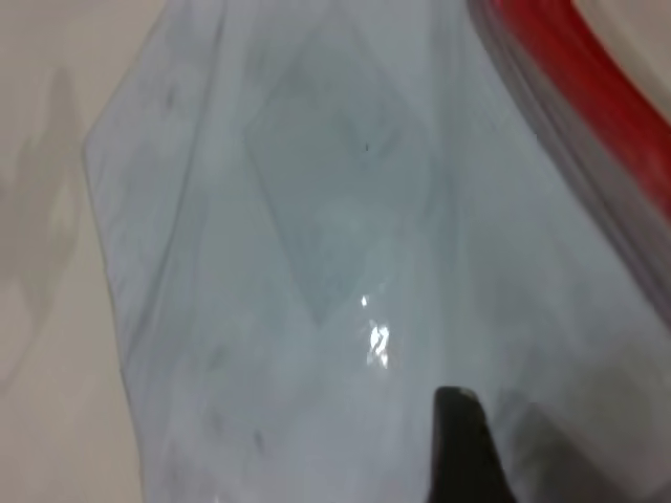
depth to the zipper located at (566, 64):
15.4 centimeters
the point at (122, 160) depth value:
31.3 centimeters
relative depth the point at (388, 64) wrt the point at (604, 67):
4.6 centimeters
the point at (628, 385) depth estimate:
13.4 centimeters
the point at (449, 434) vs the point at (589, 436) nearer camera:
The point at (449, 434)
